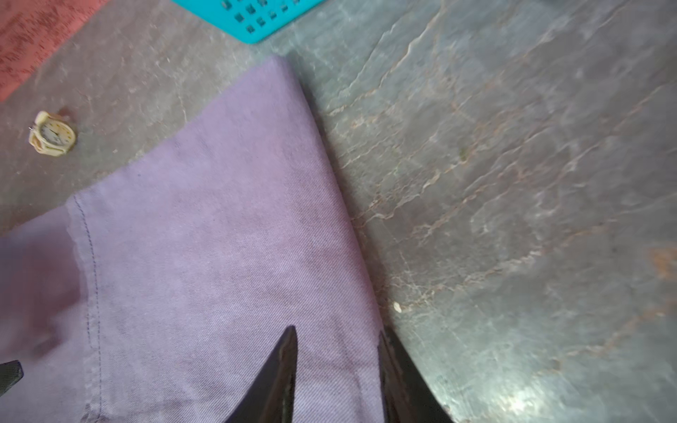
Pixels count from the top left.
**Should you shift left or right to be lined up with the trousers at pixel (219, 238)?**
left

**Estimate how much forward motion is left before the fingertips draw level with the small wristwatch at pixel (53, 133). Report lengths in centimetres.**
22.8 cm

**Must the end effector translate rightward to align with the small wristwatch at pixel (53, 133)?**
nope

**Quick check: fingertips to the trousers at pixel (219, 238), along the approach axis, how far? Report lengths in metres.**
0.086 m

